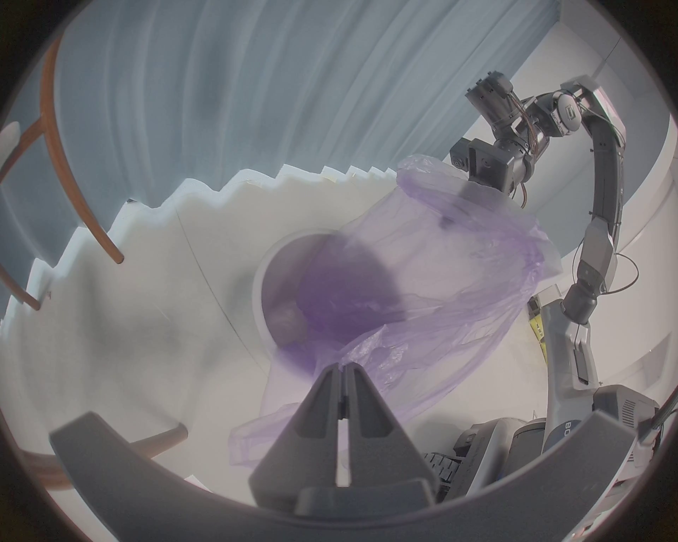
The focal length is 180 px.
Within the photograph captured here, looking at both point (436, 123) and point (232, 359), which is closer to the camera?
point (232, 359)

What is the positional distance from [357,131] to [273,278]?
78.8cm

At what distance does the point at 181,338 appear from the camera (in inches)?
11.66

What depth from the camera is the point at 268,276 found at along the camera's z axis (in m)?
0.230

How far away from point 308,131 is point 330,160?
0.676 ft

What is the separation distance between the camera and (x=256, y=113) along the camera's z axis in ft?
1.382

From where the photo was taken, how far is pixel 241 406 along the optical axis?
0.286 metres

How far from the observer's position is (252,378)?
1.073ft

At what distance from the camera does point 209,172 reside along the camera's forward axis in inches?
17.07

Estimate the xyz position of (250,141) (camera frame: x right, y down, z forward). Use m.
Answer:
(-0.289, -0.430, 0.492)

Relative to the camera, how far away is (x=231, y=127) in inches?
14.29

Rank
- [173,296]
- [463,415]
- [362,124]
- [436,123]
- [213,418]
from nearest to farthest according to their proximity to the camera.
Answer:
[213,418], [173,296], [463,415], [362,124], [436,123]

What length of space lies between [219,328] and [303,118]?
2.378 feet

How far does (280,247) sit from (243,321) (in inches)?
9.72

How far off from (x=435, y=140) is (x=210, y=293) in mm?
1677

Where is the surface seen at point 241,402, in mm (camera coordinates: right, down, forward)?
(-193, 262, 290)

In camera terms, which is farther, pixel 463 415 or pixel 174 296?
pixel 463 415

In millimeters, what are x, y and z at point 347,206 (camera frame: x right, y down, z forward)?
(42, -282, 774)

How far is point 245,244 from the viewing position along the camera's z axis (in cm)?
47.9

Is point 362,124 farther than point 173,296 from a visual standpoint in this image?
Yes

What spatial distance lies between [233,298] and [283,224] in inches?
11.22

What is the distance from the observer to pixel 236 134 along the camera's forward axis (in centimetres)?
41.0

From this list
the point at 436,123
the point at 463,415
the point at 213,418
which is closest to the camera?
the point at 213,418
